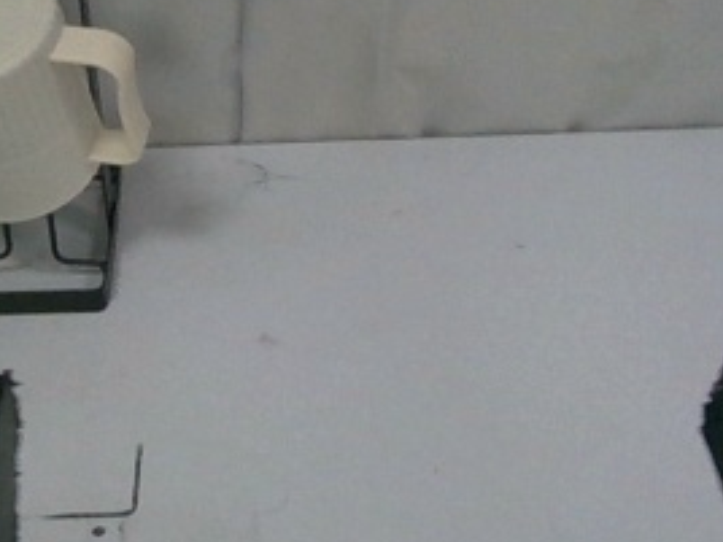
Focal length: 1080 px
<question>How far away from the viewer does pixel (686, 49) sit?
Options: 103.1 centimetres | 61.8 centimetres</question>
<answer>61.8 centimetres</answer>
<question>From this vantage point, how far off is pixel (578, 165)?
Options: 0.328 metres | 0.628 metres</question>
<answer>0.628 metres</answer>
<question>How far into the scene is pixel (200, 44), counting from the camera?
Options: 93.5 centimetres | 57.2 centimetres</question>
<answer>57.2 centimetres</answer>
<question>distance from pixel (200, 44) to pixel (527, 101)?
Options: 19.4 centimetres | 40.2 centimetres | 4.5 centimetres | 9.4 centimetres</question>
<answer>19.4 centimetres</answer>
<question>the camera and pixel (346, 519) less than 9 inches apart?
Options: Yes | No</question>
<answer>No</answer>
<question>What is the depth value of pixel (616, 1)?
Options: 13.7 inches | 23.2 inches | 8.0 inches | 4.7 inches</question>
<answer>23.2 inches</answer>
